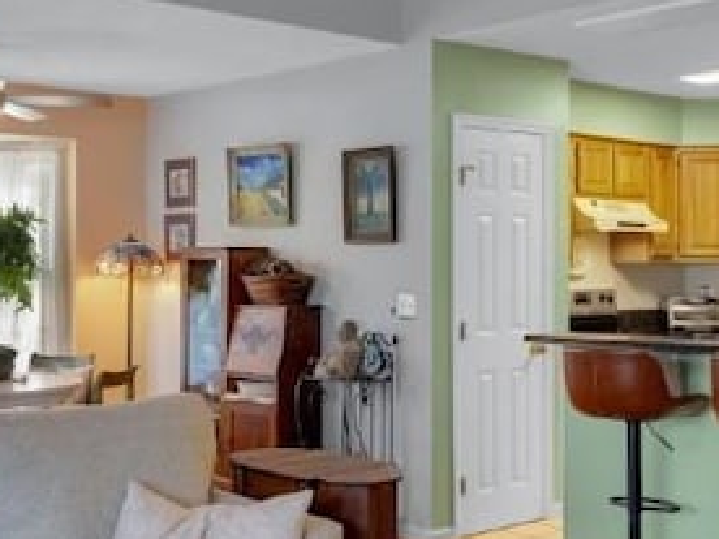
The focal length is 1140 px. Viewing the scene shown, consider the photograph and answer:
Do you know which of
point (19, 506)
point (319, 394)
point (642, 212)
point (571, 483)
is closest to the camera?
point (19, 506)

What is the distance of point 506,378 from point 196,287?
6.47 ft

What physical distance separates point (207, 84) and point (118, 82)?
533 millimetres

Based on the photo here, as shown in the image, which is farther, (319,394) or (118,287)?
(118,287)

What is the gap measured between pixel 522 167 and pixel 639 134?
1.64m

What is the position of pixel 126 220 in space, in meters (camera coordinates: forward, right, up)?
(7.50, -1.53, 0.33)

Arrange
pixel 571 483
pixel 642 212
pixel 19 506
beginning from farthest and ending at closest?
1. pixel 642 212
2. pixel 571 483
3. pixel 19 506

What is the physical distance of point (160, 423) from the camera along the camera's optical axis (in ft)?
11.1

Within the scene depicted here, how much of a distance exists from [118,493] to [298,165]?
3444 millimetres

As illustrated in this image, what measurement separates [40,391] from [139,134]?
2833 millimetres

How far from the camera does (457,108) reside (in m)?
5.70

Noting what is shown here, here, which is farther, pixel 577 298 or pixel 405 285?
pixel 577 298

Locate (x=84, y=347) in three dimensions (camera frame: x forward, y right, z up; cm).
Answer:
(743, -179, -51)

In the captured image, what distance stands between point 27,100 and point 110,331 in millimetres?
2496

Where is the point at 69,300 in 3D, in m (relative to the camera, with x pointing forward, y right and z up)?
(7.37, -1.88, -0.20)

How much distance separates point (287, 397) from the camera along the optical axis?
606 centimetres

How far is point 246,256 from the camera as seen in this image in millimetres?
6490

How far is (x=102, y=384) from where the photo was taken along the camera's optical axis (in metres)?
5.49

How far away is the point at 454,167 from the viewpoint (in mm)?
5692

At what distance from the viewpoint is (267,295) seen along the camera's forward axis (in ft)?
20.5

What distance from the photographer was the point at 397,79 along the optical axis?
5792 mm

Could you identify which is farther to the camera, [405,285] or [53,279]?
[53,279]

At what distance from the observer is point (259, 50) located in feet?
19.4
